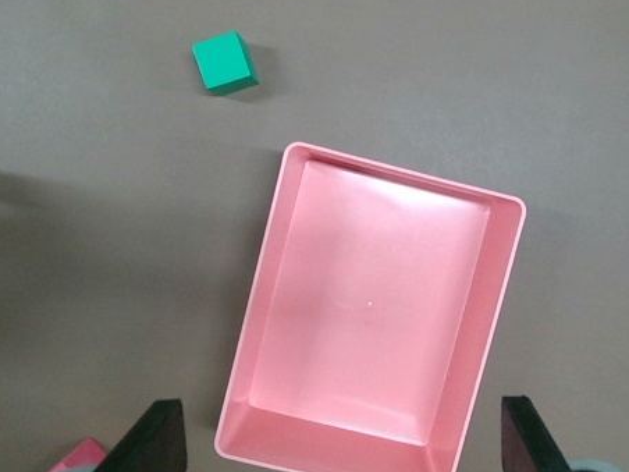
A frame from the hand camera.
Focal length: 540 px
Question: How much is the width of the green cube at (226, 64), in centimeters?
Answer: roughly 5.5 centimeters

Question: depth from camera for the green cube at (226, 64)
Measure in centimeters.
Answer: About 55.9 centimeters.

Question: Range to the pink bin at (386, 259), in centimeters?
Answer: 62.3 centimeters, roughly.

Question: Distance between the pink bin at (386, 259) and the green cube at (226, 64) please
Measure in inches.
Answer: It's about 10.8 inches.

